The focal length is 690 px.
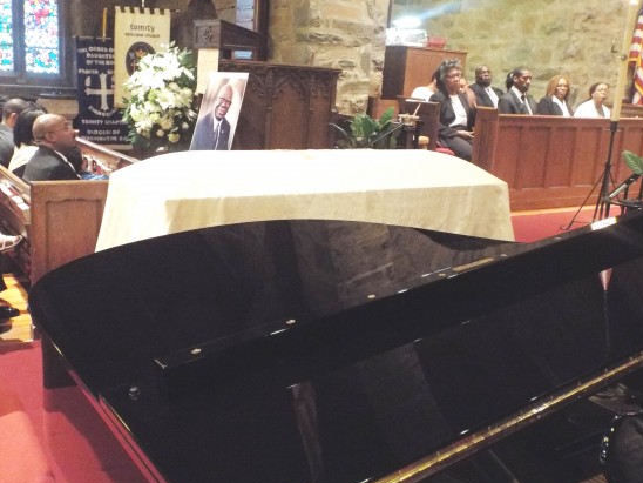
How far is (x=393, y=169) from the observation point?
2.86 metres

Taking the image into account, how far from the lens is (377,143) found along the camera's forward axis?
189 inches

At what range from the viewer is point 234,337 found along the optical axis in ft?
4.04

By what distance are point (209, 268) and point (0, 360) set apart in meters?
1.73

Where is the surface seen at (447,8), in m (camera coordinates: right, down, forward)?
(2.30, -4.24, 12.49)

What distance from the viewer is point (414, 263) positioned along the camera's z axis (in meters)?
2.10

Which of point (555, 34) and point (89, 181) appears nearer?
point (89, 181)

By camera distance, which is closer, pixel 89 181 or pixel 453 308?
pixel 453 308

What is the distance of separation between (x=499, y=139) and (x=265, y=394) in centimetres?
566

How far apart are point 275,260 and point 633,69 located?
9935 millimetres

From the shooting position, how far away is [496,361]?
1498 millimetres

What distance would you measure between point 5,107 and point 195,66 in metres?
2.01

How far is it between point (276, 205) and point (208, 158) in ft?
1.29

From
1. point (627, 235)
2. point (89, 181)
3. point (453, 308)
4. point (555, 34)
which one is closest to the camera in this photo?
point (453, 308)

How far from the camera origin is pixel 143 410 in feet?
3.87

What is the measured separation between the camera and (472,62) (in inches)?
476

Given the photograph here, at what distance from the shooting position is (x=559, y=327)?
1702mm

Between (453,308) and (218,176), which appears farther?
(218,176)

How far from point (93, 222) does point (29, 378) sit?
726 mm

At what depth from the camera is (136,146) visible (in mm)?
5351

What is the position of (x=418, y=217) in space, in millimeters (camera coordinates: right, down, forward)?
(392, -95, 2785)

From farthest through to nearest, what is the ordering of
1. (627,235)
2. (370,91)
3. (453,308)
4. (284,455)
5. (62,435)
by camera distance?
1. (370,91)
2. (62,435)
3. (627,235)
4. (453,308)
5. (284,455)

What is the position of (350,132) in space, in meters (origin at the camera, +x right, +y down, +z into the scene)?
(0.24, -0.93, 5.84)
